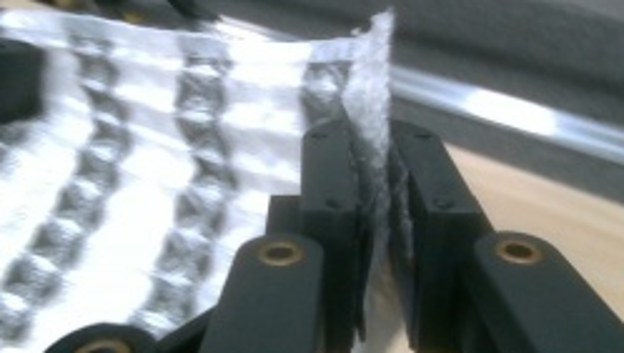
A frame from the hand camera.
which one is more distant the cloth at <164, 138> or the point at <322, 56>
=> the cloth at <164, 138>
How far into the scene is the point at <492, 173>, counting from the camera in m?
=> roughly 0.374m
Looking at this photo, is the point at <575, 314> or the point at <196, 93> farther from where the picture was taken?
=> the point at <196, 93>
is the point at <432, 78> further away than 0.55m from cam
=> yes
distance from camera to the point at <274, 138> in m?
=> roughly 0.121m
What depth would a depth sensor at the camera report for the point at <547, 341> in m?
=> roughly 0.053m
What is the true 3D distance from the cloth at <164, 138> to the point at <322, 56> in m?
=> roughly 0.049m
